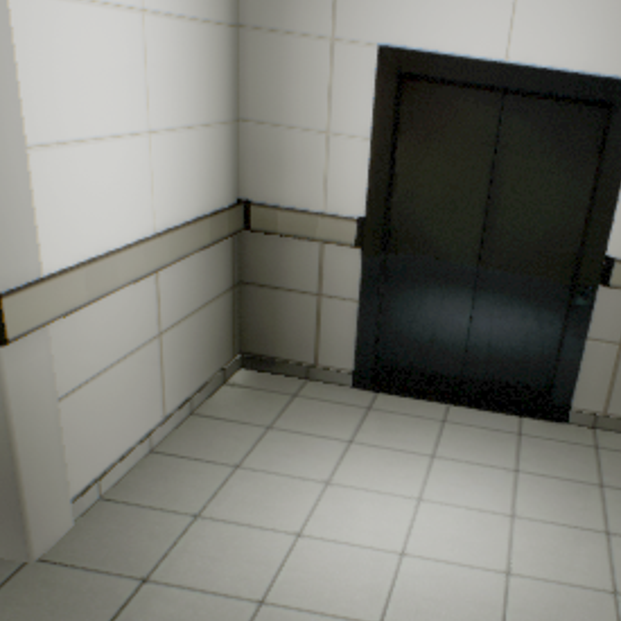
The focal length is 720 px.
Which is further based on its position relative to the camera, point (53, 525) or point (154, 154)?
point (154, 154)

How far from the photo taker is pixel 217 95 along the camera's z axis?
4.46 meters

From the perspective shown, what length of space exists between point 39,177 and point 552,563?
2.69 m

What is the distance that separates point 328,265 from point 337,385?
83 cm

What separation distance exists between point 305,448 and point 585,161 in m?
2.38

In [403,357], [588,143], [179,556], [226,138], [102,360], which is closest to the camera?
[179,556]

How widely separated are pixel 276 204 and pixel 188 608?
272 cm

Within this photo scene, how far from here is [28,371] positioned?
3012mm

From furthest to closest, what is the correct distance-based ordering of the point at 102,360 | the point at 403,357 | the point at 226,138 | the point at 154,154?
the point at 403,357, the point at 226,138, the point at 154,154, the point at 102,360

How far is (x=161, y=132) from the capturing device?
389 centimetres

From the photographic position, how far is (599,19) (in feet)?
13.2

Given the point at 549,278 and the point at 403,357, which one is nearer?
the point at 549,278

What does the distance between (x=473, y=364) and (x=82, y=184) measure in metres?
2.69

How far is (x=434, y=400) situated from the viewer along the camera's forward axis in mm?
4863

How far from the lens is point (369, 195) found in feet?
15.2

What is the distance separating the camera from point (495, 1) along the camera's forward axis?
13.6 ft

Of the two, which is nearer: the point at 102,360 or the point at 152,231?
the point at 102,360

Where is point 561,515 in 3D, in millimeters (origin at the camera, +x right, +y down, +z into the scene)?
(1329, 1089, 3557)

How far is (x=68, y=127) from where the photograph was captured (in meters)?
3.19

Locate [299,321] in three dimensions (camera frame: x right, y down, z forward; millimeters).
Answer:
(-44, 109, 5036)

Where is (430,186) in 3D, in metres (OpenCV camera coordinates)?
(0.77, -0.74, 4.63)

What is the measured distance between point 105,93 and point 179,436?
71.4 inches

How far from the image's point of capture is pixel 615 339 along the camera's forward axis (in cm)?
440
